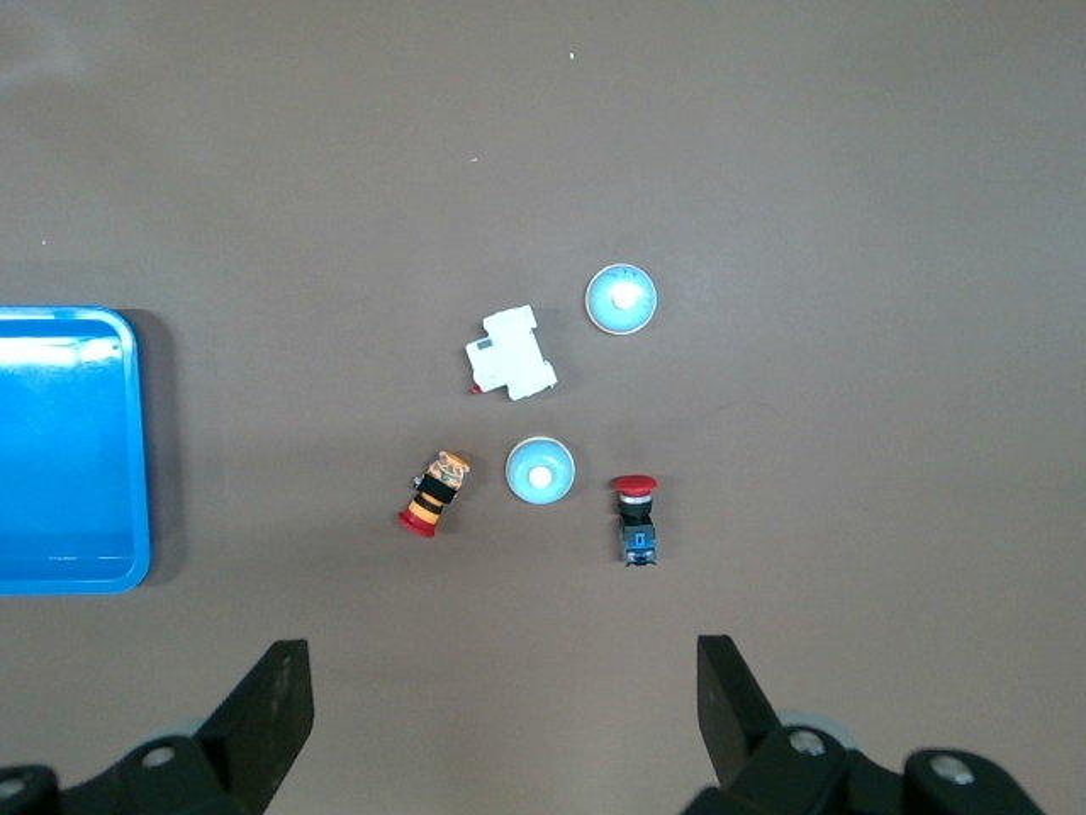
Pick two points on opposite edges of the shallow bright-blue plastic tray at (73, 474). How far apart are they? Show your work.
True span ≈ 26.1 cm
Opposite edges: (75, 308), (75, 593)
Span in the image = 593 − 308 = 285 px
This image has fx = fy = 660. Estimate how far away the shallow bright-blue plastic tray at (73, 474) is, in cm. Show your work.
Distance from the camera = focal length × true span ÷ span in the image = 660 × 26.1 ÷ 285 = 60.4 cm
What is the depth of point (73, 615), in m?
0.634
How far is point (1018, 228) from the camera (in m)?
0.600
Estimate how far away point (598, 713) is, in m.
0.645
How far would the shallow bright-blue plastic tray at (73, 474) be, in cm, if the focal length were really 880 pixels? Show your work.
Distance from the camera = focal length × true span ÷ span in the image = 880 × 26.1 ÷ 285 = 80.6 cm
